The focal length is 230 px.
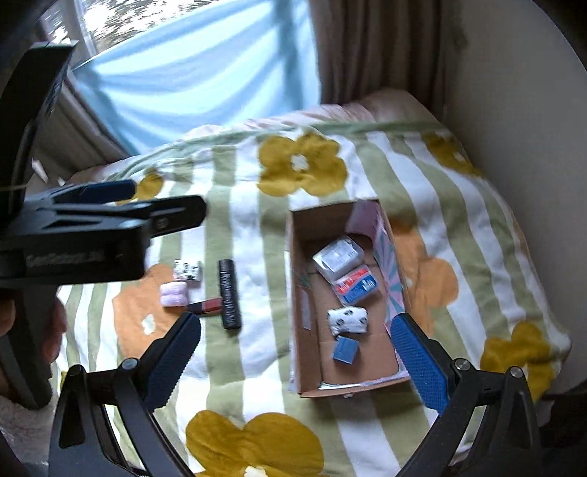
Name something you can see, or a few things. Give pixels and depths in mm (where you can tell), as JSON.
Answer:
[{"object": "plain beige wall", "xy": [524, 108]}, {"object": "blanket", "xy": [264, 372], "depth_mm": 358}, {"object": "brown curtain", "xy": [371, 49]}, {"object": "black comb", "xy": [229, 294], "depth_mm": 429}, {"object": "cardboard box", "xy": [306, 294], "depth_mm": 375}, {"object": "light blue curtain", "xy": [204, 75], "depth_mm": 768}]

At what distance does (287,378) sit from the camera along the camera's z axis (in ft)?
1.119

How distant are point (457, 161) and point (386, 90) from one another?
403 mm

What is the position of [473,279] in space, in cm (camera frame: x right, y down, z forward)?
(38.4, 8.0, 36.5)

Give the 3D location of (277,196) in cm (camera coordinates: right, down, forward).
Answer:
(-3.7, -9.7, 51.7)

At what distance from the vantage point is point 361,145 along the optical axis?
586mm

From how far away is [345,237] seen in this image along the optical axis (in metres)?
0.446

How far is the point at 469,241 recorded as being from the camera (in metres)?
0.411

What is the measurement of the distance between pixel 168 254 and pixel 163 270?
44mm

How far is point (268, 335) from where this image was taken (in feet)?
1.287

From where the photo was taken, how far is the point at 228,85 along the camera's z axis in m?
0.840

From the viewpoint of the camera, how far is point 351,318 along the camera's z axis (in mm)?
352

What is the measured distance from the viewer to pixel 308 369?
0.943 feet

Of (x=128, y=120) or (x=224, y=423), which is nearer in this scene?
(x=224, y=423)

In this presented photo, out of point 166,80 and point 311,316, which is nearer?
point 311,316

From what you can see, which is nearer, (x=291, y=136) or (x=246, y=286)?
(x=246, y=286)

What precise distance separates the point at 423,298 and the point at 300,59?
3.370ft

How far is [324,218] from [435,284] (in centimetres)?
27.0
